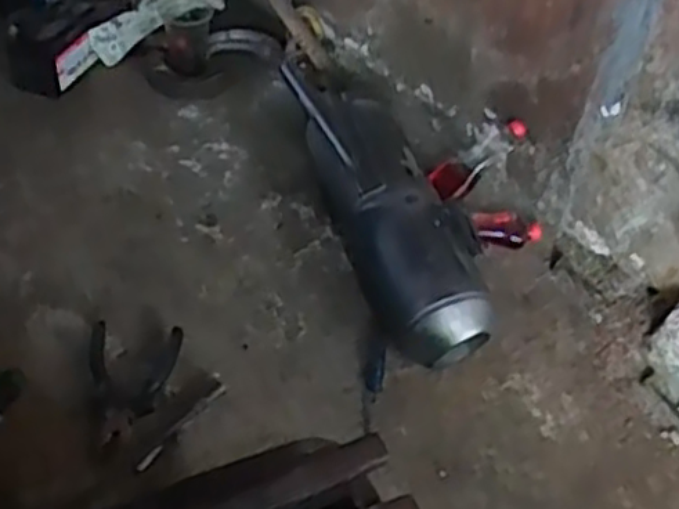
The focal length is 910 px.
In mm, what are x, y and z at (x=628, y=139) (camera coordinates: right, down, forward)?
(311, -124, 997)

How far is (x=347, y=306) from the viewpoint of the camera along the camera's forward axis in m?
1.015

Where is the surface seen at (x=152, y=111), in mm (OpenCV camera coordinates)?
(-240, -184, 1166)

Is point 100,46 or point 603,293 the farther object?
point 100,46

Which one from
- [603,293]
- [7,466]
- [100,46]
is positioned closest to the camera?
[7,466]

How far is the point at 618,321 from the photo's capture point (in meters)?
1.045

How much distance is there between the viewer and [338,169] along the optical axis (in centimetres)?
102.7

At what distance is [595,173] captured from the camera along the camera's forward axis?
1.058 metres

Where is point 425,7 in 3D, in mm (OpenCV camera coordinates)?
(105, -302, 1121)

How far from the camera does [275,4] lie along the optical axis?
47.53 inches

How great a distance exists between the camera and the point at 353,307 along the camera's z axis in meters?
1.016

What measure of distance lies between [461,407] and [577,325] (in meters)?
0.176

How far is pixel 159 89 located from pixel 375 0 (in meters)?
0.307

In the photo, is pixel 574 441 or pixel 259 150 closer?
pixel 574 441

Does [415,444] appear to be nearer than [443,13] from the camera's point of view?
Yes

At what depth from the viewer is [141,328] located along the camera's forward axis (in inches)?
37.44

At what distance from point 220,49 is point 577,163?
1.654ft

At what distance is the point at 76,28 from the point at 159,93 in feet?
0.434

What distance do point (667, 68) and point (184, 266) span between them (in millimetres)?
544

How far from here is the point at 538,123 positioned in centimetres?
107.8

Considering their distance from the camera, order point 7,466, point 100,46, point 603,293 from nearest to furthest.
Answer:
1. point 7,466
2. point 603,293
3. point 100,46

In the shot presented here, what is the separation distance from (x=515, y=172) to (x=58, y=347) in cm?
58.0

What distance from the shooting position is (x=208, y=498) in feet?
1.752
